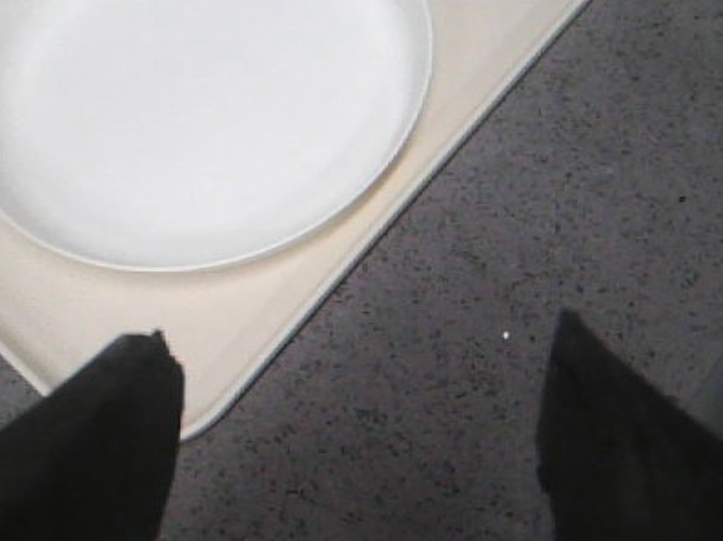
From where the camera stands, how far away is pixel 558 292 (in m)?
0.307

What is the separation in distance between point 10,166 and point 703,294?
255 mm

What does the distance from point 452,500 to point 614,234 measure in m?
0.107

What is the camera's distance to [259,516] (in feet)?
0.937

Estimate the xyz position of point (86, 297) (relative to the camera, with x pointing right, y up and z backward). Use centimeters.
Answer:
(-9.8, -0.9, -31.9)

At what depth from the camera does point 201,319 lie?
312 mm

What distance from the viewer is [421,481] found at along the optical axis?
28.6 cm

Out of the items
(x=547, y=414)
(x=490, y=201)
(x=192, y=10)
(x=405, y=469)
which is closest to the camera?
(x=547, y=414)

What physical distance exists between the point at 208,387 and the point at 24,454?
8.62 inches

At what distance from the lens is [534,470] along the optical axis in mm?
283

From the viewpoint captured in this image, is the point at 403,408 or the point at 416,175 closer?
the point at 403,408

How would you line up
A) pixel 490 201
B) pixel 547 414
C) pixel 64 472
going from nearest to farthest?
pixel 64 472, pixel 547 414, pixel 490 201

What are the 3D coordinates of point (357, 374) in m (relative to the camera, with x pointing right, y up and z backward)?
(-0.001, -0.034, -0.302)

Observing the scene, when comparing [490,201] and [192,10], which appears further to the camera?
[192,10]

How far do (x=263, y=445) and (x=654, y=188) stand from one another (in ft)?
0.535

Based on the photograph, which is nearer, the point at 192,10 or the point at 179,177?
the point at 179,177

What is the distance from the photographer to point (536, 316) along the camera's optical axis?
304 mm

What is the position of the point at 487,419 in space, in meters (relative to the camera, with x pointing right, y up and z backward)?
(0.040, -0.048, -0.292)

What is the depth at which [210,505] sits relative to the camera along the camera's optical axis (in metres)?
0.289

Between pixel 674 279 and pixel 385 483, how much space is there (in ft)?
0.390

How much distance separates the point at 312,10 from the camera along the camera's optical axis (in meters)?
0.361

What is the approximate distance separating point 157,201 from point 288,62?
0.077 metres

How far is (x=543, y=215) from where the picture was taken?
0.319m
